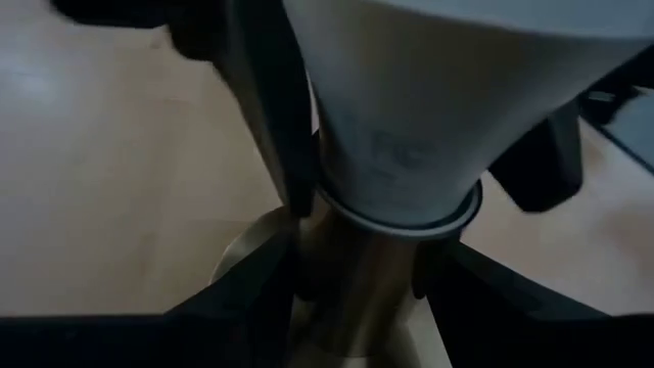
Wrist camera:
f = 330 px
Which is closer to where the photo was taken from, the spot at pixel (382, 208) or the spot at pixel (51, 25)?

The spot at pixel (382, 208)

Order the spot at pixel (114, 170) and the spot at pixel (144, 42) by distance to the camera: which is closest?

The spot at pixel (114, 170)

What's the distance to the spot at pixel (107, 312) from the camera position? No need to be exact.

0.11 m

Checking: how far is the spot at pixel (216, 121) from my camera right now? No need to be exact.

0.19 m

